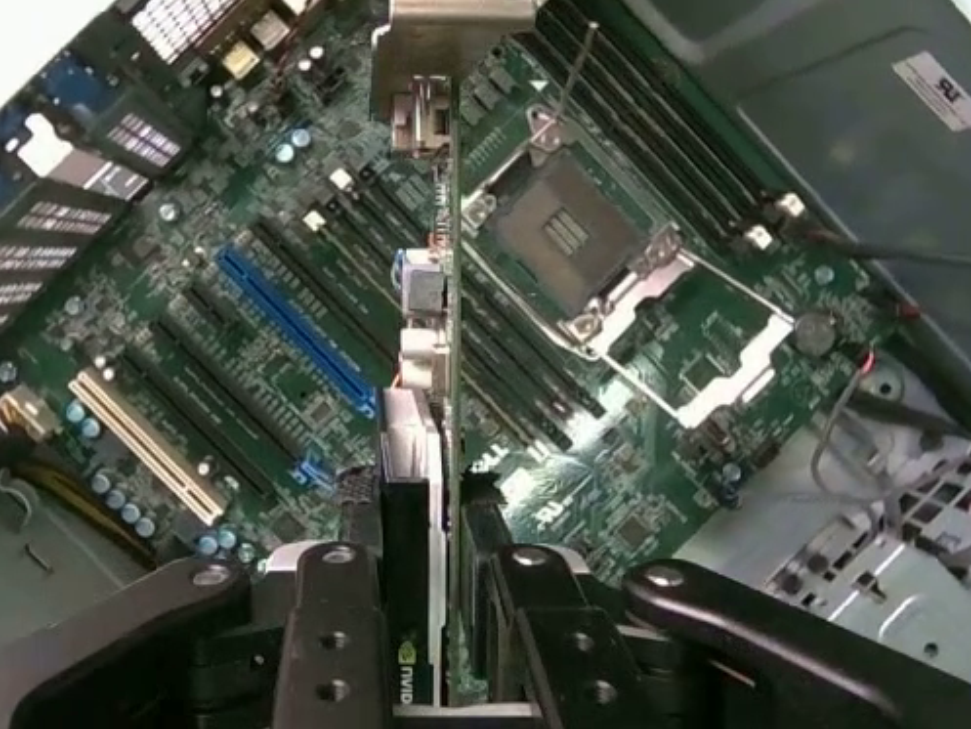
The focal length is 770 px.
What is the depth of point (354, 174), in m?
0.34
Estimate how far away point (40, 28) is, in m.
0.19
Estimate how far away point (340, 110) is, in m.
0.34
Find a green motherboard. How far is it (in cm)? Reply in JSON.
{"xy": [239, 311], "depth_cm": 34.0}
